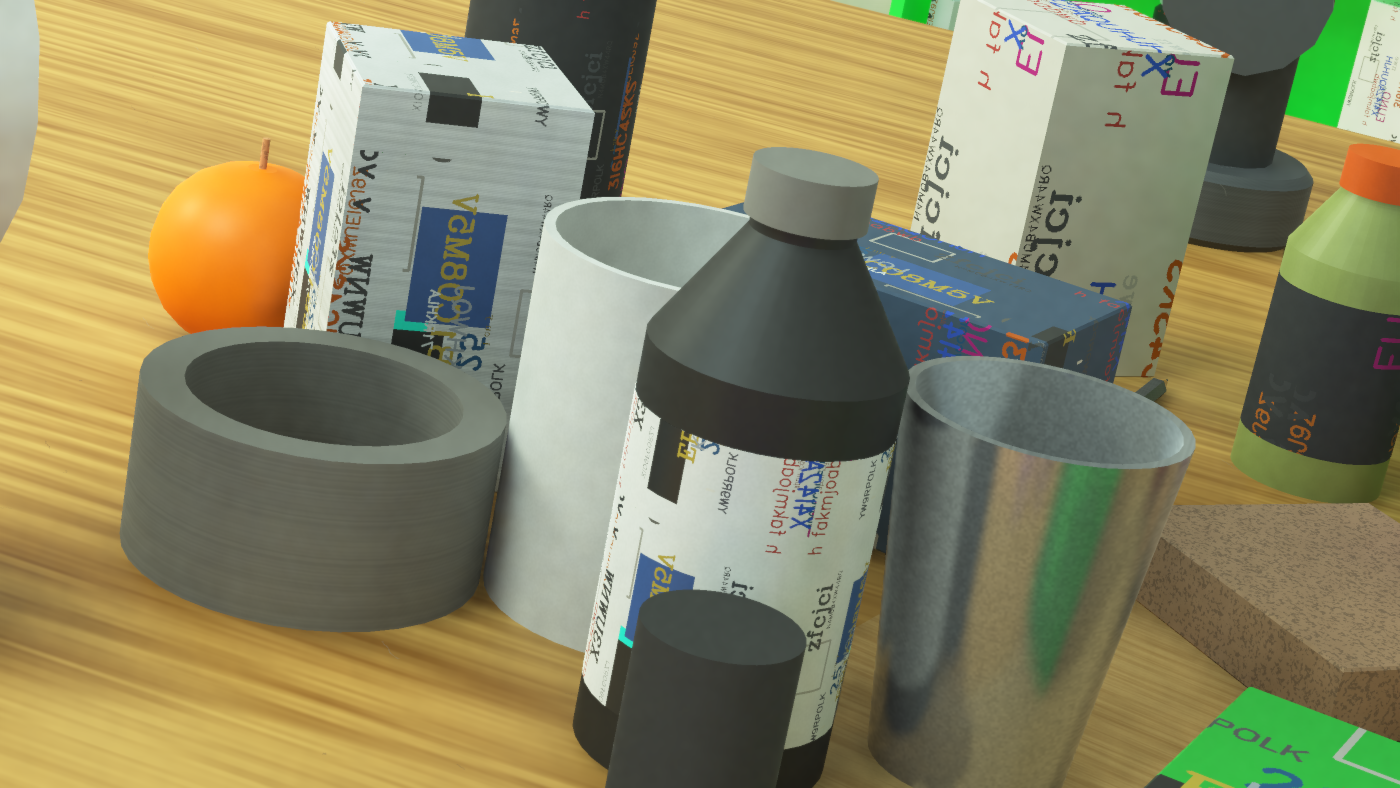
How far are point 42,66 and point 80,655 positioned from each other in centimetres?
56.4

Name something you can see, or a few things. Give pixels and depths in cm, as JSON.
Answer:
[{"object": "bottle", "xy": [1332, 346], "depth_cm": 95.9}]

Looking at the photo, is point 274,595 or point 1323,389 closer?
point 274,595

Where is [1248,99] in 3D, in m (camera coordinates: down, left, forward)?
(-0.134, -0.249, 1.275)

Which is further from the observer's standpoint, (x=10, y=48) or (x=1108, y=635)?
(x=1108, y=635)

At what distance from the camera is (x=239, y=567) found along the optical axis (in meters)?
0.727

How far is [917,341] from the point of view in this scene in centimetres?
83.0

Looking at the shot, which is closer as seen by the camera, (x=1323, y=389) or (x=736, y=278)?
(x=736, y=278)

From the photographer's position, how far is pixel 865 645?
2.571 feet

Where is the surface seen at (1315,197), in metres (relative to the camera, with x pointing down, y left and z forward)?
(-0.099, -0.311, 1.414)

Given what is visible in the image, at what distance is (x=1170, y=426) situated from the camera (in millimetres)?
705

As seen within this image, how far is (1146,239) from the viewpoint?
1049mm

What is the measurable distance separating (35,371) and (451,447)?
191 mm

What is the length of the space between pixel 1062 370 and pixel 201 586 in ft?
0.759

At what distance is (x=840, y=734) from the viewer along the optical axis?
72.7 cm

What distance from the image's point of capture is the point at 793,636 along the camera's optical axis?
639 millimetres

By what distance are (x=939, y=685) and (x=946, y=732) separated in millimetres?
13

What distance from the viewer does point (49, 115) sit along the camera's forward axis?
113.6 cm
